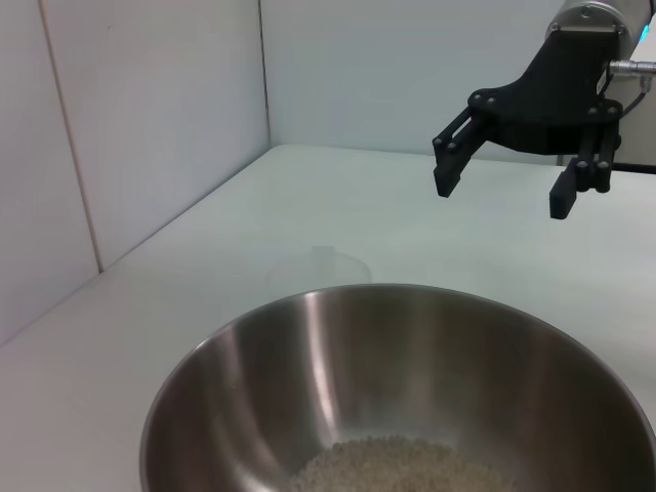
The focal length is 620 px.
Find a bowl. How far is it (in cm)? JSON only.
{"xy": [320, 369], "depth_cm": 38.5}
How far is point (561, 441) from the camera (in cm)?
32.7
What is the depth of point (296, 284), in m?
0.55
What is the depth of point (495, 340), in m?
0.36
